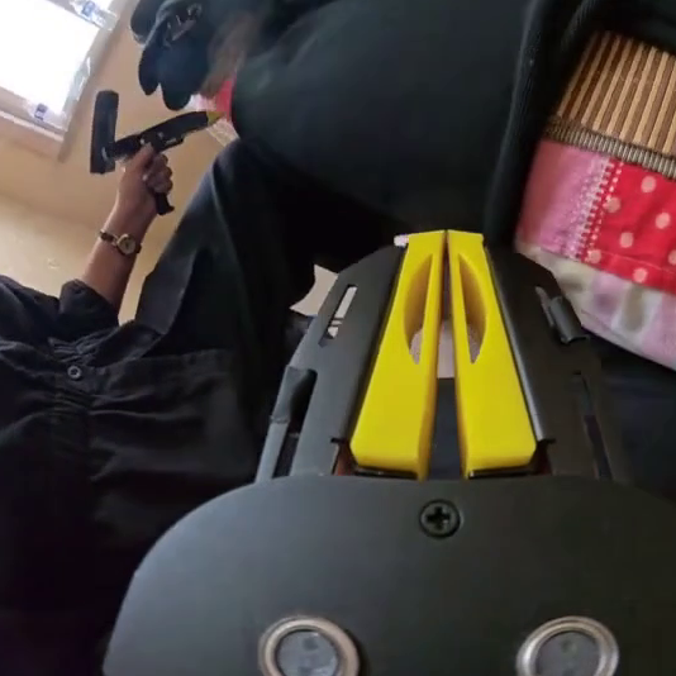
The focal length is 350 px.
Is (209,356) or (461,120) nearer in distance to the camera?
(461,120)

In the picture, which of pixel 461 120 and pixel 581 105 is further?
pixel 461 120

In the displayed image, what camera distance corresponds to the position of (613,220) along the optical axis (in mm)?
155

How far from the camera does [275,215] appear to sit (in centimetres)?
59.7

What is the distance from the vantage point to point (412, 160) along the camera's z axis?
0.281 meters

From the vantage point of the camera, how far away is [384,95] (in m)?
0.274

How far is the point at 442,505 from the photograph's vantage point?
0.173 ft

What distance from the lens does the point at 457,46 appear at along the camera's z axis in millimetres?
212

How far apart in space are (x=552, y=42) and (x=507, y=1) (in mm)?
91

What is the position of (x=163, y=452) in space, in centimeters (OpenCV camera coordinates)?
(-17.9, 12.1, 34.9)

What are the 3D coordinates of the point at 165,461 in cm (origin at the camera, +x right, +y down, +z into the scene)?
(-17.6, 12.8, 34.3)

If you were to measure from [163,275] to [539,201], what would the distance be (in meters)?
0.551

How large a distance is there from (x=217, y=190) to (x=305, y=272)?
22.2 cm

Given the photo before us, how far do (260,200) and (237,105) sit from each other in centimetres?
17.4

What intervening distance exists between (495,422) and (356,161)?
34.0 centimetres

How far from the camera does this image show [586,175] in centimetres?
15.8

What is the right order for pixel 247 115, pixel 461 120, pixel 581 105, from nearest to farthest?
pixel 581 105 → pixel 461 120 → pixel 247 115

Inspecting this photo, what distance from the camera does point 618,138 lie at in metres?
0.135

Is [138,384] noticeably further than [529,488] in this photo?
Yes

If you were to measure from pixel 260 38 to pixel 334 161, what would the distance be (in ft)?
1.227

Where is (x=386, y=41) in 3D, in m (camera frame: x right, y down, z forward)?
(0.031, -0.288, 0.267)

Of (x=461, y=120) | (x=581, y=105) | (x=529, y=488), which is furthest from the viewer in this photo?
(x=461, y=120)

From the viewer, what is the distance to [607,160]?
145mm
